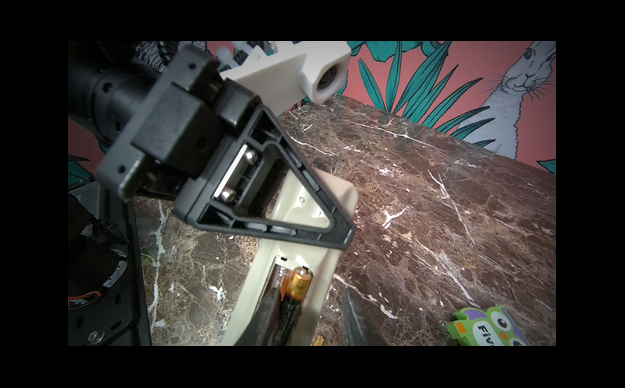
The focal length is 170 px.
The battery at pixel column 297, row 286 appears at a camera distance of 4 in.
